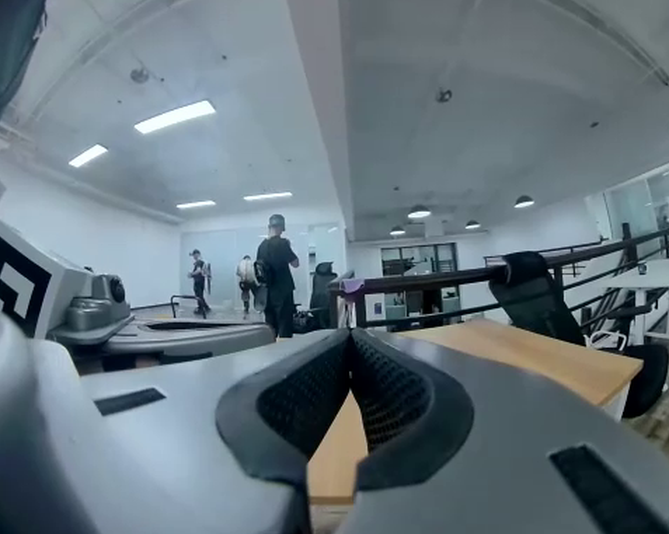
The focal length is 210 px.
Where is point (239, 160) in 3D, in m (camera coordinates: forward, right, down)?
(3.863, -2.036, -2.137)

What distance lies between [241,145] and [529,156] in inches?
248.16

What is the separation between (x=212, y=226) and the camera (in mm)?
5538

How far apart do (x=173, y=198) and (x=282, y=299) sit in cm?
524.3

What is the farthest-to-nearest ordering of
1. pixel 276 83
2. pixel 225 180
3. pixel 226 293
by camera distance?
pixel 226 293, pixel 225 180, pixel 276 83

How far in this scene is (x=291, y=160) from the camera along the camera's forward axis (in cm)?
402.8

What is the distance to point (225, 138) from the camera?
10.278 ft

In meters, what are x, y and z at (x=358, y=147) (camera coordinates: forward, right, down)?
(3.590, 0.432, -2.267)

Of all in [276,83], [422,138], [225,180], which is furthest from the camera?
[225,180]

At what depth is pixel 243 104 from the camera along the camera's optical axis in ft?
8.015

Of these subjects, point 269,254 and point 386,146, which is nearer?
point 269,254

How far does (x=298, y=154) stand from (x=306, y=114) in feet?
3.729

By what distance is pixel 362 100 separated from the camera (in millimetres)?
2425

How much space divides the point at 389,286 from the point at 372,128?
3.118 m

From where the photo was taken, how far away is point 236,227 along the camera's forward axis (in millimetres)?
5521

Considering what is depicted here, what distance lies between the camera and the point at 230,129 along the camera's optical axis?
9.660 ft

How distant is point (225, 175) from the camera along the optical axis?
14.299 feet

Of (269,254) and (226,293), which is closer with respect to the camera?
(269,254)

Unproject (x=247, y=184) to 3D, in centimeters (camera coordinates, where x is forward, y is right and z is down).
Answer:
(483.5, -221.0, -199.3)

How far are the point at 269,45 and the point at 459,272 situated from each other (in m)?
2.980

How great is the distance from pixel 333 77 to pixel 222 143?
11.031ft

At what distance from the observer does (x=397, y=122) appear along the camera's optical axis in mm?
2852

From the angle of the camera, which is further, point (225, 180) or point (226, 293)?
point (226, 293)
